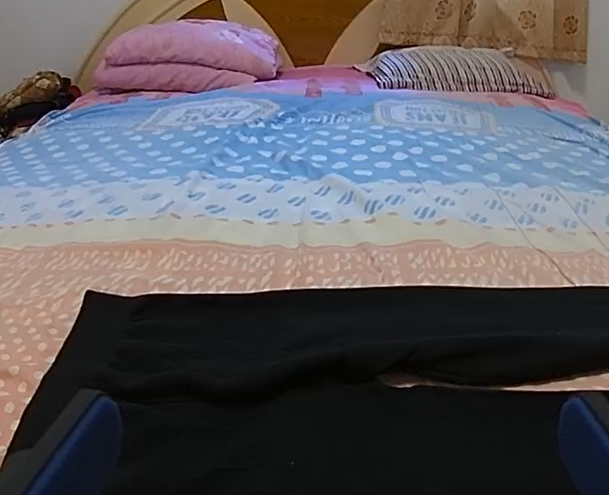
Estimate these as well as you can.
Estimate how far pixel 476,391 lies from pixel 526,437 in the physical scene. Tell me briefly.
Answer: approx 2.1 inches
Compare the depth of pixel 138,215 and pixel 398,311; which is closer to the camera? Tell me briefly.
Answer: Pixel 398,311 is nearer the lens.
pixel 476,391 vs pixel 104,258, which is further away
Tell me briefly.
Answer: Pixel 104,258 is more distant.
